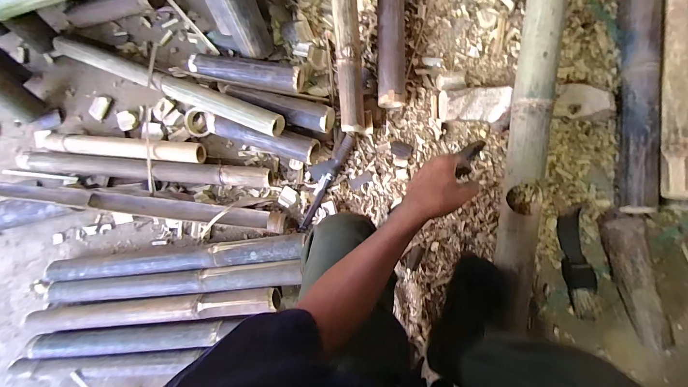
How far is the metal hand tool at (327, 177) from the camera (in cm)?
68.6
